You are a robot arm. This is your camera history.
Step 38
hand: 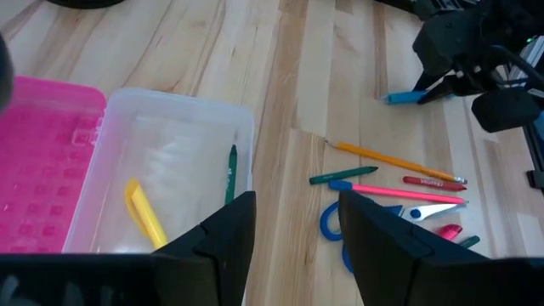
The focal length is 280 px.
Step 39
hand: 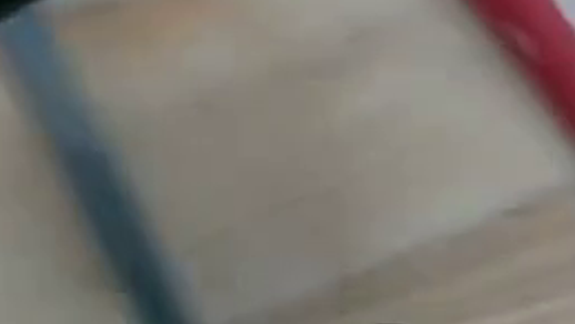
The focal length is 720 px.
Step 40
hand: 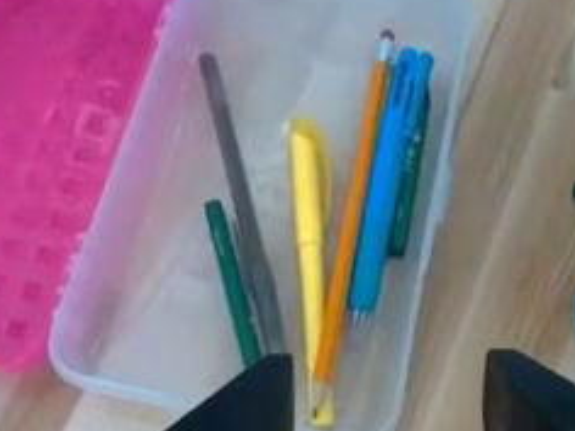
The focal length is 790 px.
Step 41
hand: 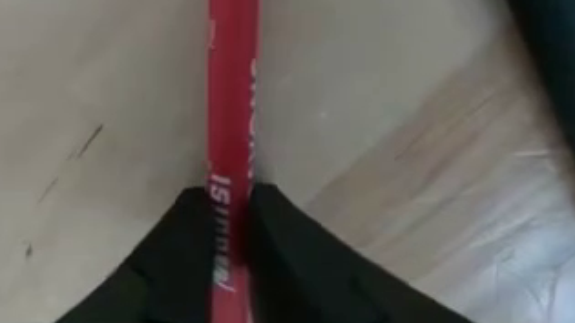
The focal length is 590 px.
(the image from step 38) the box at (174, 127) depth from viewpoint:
11.1 inches
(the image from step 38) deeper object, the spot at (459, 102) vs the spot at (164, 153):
The spot at (459, 102)
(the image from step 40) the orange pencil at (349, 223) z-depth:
13.2 inches
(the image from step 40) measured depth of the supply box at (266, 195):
13.9 inches
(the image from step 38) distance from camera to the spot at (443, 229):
12.1 inches
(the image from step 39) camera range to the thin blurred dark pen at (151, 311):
4.5 inches
